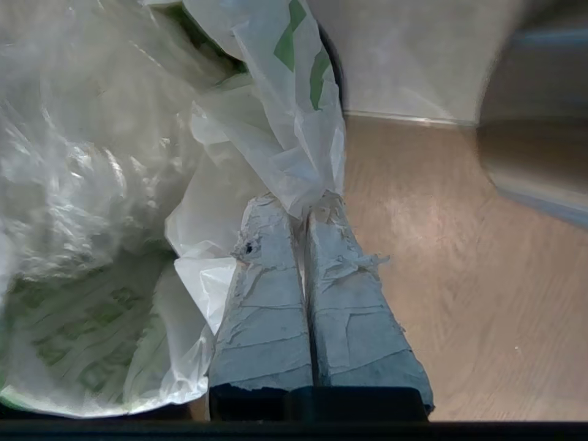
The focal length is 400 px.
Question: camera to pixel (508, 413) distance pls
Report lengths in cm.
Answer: Roughly 61.5 cm from the viewpoint.

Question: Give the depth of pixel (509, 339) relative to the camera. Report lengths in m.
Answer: The depth is 0.569 m.

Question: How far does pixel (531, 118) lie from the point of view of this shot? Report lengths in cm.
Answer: Looks like 39.1 cm.

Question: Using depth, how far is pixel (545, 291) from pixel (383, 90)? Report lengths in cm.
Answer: It's about 34.2 cm.

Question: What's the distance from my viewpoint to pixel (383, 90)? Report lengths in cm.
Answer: Close to 44.9 cm.

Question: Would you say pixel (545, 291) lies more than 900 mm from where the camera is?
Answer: no

